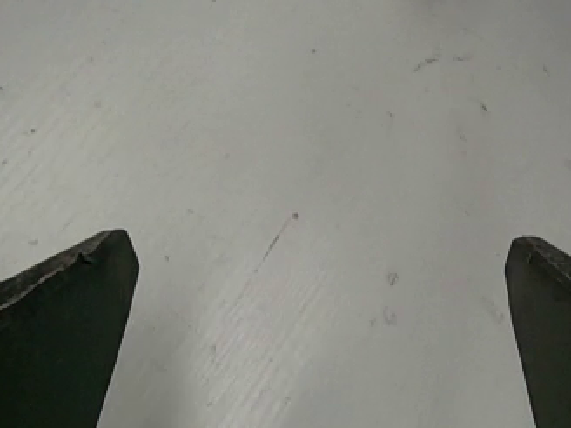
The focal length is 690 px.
Depth comparison of the spot at pixel (463,0) and the spot at pixel (162,209): the farther is the spot at pixel (463,0).
In this photo, of the spot at pixel (197,237) and the spot at pixel (416,181), the more distant one is the spot at pixel (416,181).
As for the spot at pixel (554,270) and the spot at pixel (519,53), the farther away is the spot at pixel (519,53).
The depth of the spot at pixel (439,143) is 30.3 centimeters.
Straight-line distance, the spot at pixel (162,209) to the spot at pixel (554,270): 16.0 centimeters.
The direct distance between the spot at pixel (197,237) and the spot at pixel (519,53) works out to 19.5 centimeters.
As the crow flies, the spot at pixel (439,143) to the spot at pixel (416,181) is 2.4 centimeters.
